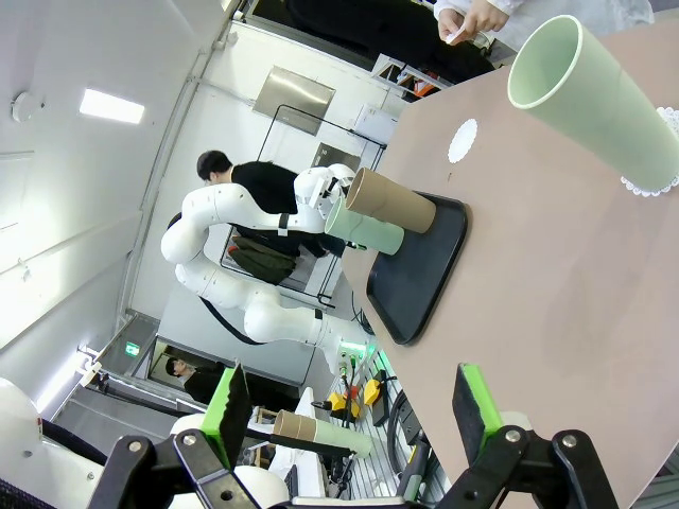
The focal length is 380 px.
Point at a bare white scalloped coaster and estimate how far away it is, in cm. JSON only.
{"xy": [463, 140], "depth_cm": 69.2}
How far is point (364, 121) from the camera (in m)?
4.104
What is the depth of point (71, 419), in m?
2.778
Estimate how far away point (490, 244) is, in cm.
50.3
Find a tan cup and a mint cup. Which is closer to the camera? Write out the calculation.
Tan cup: pixel (376, 196), depth ≈ 65.5 cm
Mint cup: pixel (567, 80), depth ≈ 19.7 cm
Comparison: 19.7 < 65.5
Closer to the camera: mint cup
